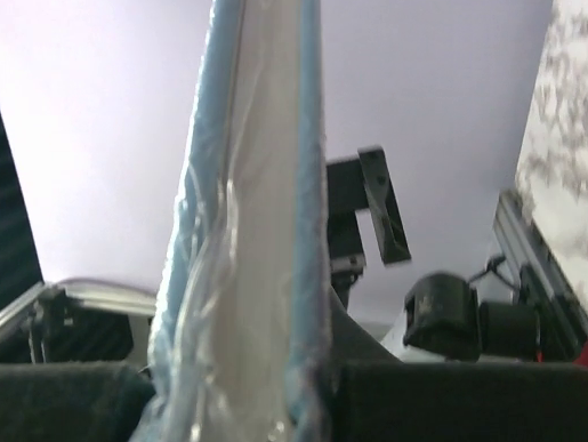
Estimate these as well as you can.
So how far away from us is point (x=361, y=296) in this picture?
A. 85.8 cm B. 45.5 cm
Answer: A. 85.8 cm
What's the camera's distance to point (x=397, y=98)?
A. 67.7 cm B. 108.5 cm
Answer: A. 67.7 cm
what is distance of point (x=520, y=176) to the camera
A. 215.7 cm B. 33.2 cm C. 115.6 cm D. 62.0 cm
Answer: D. 62.0 cm
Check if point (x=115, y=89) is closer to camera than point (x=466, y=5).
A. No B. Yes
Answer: A. No
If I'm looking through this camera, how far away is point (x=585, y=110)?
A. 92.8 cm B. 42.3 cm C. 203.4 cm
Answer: B. 42.3 cm
